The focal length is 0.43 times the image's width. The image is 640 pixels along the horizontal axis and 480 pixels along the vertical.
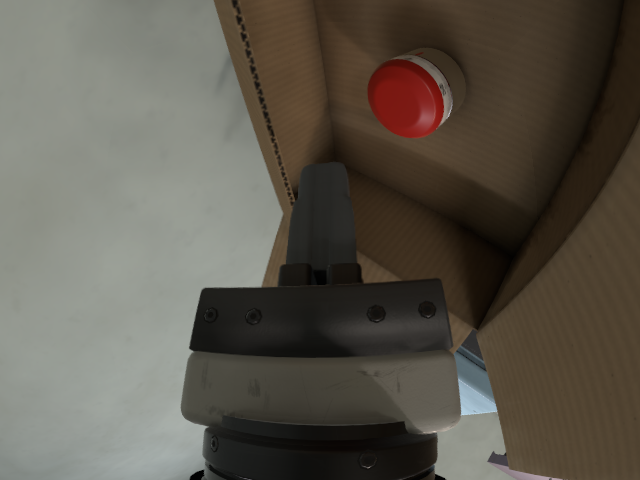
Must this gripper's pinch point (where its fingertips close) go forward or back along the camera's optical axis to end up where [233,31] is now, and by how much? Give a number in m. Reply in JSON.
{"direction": "back", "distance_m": 0.027}

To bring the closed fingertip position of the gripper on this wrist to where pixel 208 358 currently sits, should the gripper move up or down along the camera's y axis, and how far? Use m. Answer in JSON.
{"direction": "down", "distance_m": 0.060}

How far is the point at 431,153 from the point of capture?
0.252 m

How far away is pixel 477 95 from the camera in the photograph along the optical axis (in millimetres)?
174

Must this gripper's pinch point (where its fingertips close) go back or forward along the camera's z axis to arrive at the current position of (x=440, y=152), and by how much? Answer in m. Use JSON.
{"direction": "forward", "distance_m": 0.116}

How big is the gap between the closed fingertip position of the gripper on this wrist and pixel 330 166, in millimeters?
11

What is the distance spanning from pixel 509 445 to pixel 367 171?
13.22 inches

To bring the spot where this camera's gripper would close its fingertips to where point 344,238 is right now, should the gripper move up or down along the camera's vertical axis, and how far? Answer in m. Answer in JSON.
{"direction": "down", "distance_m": 0.029}

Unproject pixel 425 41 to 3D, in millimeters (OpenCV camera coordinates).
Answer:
(84, -159, 171)

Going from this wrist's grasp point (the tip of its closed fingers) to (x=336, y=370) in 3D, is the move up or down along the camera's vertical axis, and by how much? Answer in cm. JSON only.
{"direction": "down", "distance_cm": 5.9}

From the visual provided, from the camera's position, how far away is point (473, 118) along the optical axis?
192mm

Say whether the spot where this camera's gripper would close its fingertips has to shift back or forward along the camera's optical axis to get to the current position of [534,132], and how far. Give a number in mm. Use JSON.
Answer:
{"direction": "forward", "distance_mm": 30}

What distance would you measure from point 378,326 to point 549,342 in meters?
0.132

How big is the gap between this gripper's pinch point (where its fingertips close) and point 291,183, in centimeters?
21.3

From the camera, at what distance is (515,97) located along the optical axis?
0.151 meters

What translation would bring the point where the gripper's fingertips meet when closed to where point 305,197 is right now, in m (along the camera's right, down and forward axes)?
(-0.008, 0.013, -0.020)

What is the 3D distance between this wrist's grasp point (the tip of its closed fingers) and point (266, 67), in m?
0.168

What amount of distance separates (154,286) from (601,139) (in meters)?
0.749

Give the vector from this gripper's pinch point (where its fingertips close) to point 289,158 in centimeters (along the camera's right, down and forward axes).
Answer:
(-3.7, -6.4, 18.1)

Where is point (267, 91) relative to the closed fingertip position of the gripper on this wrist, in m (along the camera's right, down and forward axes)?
(-0.053, -0.113, 0.109)
